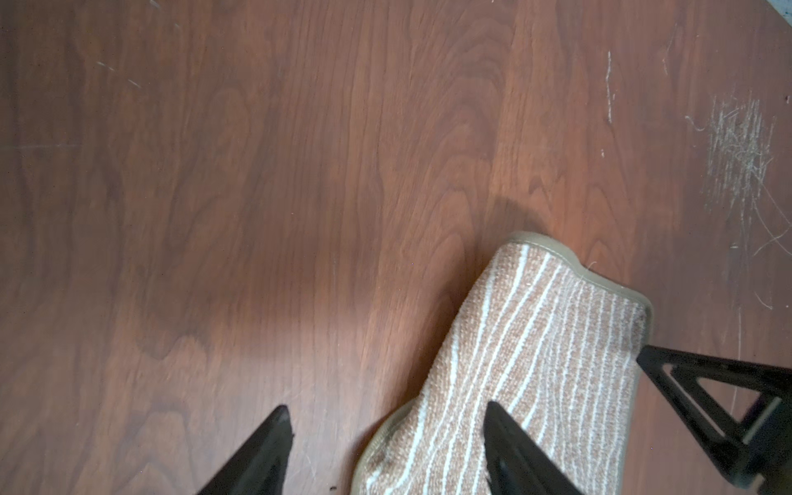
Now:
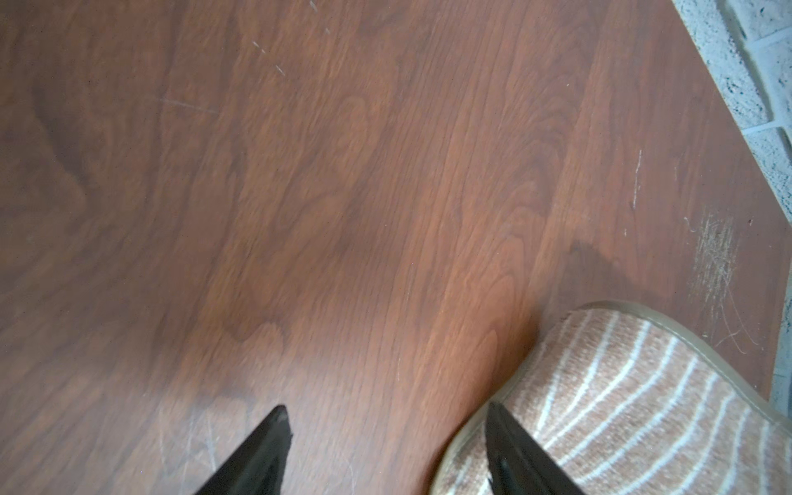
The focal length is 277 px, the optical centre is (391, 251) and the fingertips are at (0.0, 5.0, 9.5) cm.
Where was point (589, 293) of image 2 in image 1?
[563, 230]
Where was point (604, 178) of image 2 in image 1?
[562, 97]
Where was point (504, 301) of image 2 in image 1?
[453, 262]
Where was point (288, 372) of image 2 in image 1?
[218, 378]
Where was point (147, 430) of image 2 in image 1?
[89, 454]
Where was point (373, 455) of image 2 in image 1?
[330, 441]
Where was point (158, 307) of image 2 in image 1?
[70, 343]
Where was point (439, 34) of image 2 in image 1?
out of view
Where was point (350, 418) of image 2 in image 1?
[295, 410]
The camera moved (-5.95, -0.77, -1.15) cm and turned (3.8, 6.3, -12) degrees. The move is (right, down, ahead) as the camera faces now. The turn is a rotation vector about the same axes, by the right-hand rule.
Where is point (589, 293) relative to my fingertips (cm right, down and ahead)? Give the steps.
Match in image 1: (563, 230)
Lens distortion: small
With the camera's turn undone = (563, 230) rotated by (-3.8, -6.3, 12) degrees = (522, 280)
Parallax in x = 522 − 589 = -67 px
Pixels from centre = 522 − 391 = 131 px
Depth = (focal length × move right − pixels from centre × move ahead) / parallax = (277 × (-5.95) − 131 × (-1.15)) / (-67) = (-1648.15 − (-150.65)) / (-67) = -1497.5 / (-67) = 22.4 cm
Right of the camera ≈ 16.1 cm
Down from the camera ≈ 3.1 cm
From the fingertips = (right, down, depth) − fingertips = (16.1, 3.1, 22.4) − (0.0, 5.0, 9.5) = (16.1, -1.9, 12.9) cm
Between the fingers? no
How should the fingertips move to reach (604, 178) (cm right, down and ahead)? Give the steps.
Match in image 1: (562, 97)
Lens distortion: small
With the camera's turn undone = (562, 97) rotated by (-3.8, -6.3, 12) degrees = (542, 161)
Parallax in x = 542 − 604 = -62 px
Pixels from centre = 542 − 391 = 151 px
Depth = (focal length × move right − pixels from centre × move ahead) / parallax = (277 × (-5.95) − 151 × (-1.15)) / (-62) = (-1648.15 − (-173.65)) / (-62) = -1474.5 / (-62) = 23.8 cm
Right of the camera ≈ 18.4 cm
Down from the camera ≈ -5.9 cm
From the fingertips = (right, down, depth) − fingertips = (18.4, -5.9, 23.8) − (0.0, 5.0, 9.5) = (18.4, -10.9, 14.3) cm
Between the fingers? no
